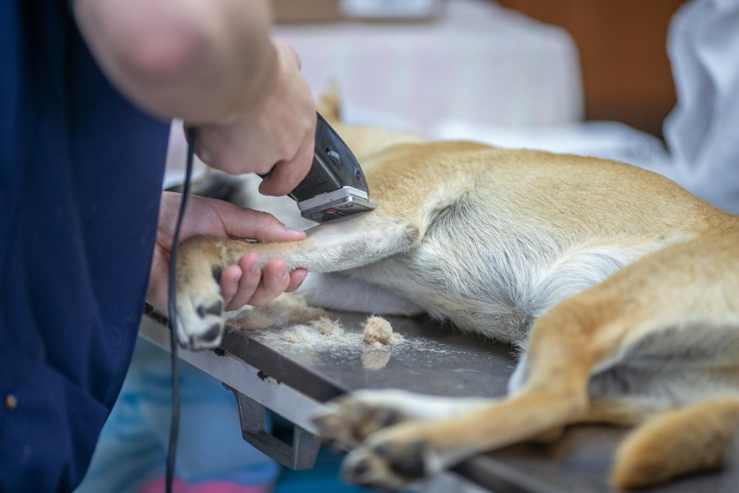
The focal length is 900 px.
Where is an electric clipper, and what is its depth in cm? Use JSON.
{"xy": [332, 179], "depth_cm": 62.4}
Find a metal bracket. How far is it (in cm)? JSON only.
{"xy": [270, 442], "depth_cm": 61.2}
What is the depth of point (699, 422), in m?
0.487
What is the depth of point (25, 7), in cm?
53.7
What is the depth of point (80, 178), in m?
0.561
